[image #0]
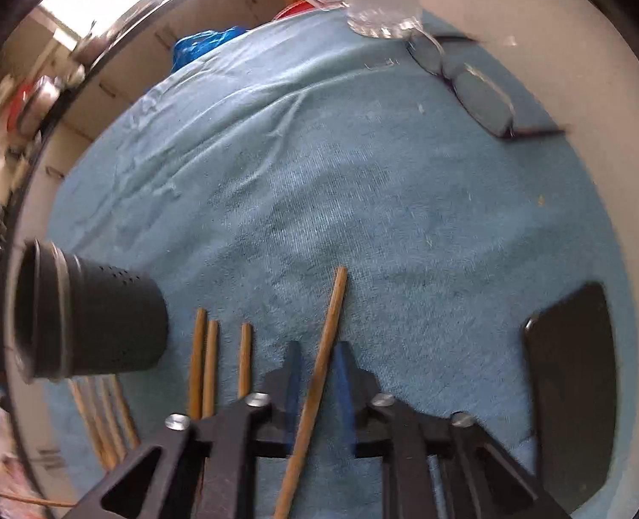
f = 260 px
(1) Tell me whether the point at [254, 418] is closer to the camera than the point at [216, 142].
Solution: Yes.
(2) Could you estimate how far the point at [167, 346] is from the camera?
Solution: Around 6.0 inches.
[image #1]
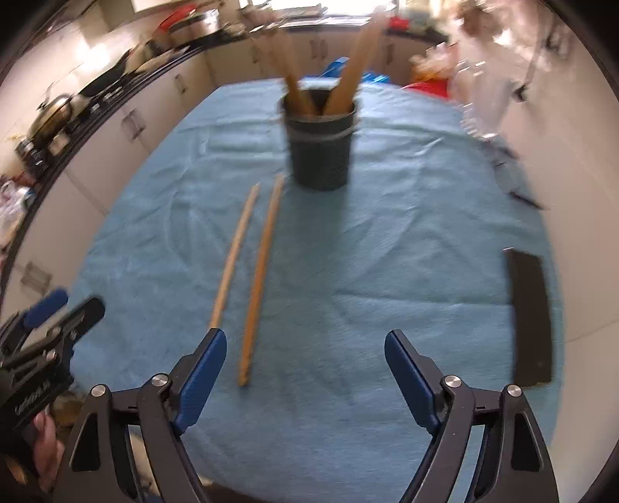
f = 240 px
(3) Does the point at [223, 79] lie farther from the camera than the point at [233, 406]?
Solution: Yes.
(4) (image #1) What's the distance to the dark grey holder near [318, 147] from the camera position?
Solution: Around 8.1 inches.
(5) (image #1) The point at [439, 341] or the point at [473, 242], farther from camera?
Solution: The point at [473, 242].
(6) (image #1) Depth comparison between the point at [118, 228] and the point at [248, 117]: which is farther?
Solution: The point at [248, 117].
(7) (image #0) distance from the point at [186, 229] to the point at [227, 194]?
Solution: Around 1.6 inches.
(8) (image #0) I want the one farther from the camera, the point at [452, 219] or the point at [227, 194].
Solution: The point at [227, 194].
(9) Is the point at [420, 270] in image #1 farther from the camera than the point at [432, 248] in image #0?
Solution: Yes.
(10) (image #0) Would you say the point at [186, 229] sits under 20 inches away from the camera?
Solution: Yes.
